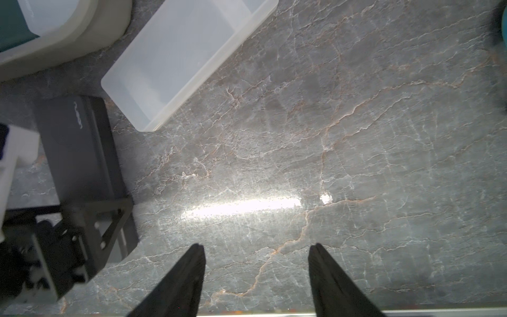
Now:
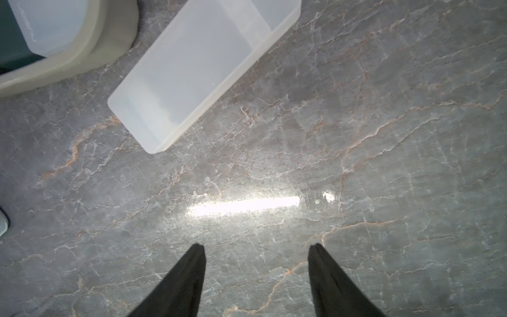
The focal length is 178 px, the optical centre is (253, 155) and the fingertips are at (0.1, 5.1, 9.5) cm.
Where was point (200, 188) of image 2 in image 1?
[189, 168]
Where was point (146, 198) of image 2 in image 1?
[137, 180]
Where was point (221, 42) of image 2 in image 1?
[206, 24]
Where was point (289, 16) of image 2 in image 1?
[267, 0]
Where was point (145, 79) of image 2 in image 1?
[136, 61]
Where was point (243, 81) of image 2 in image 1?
[229, 64]
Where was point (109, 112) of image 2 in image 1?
[103, 95]
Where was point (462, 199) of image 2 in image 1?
[436, 175]
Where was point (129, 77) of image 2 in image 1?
[122, 58]
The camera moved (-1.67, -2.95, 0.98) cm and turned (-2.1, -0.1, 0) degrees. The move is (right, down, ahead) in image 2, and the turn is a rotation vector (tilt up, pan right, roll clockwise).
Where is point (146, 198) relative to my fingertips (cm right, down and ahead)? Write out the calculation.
In image 1: (137, 180)
Lens distortion: small
With the camera's turn undone = (137, 180) rotated by (2.1, 0.1, 0) degrees = (138, 173)
Disparity in y = 173 - 198 = -25 px
Pixels from centre = 173 - 155 = 18 px
Depth = (focal length * move down - pixels from centre * move ahead) / disparity = (178 * (-2.95) - 18 * 0.98) / (-25) = (-525.1 - 17.64) / (-25) = -542.74 / (-25) = 21.7 cm
Right of the camera ~ -13.2 cm
Down from the camera ~ 5.0 cm
From the fingertips = (right, down, depth) - fingertips = (-13.2, 5.0, 21.7) - (0.1, 5.1, 9.5) = (-13.3, -0.1, 12.2) cm
If I closed now, would that point be between the fingertips? no
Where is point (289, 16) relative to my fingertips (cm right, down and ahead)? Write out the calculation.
In image 1: (267, 0)
Lens distortion: small, but non-square pixels can throw off triangulation
Estimated depth ~ 14.3 cm
Right of the camera ~ 2.9 cm
Down from the camera ~ -10.4 cm
From the fingertips = (right, down, depth) - fingertips = (2.9, -10.4, 14.3) - (0.1, 5.1, 9.5) = (2.8, -15.5, 4.8) cm
If I closed now, would that point be between the fingertips? no
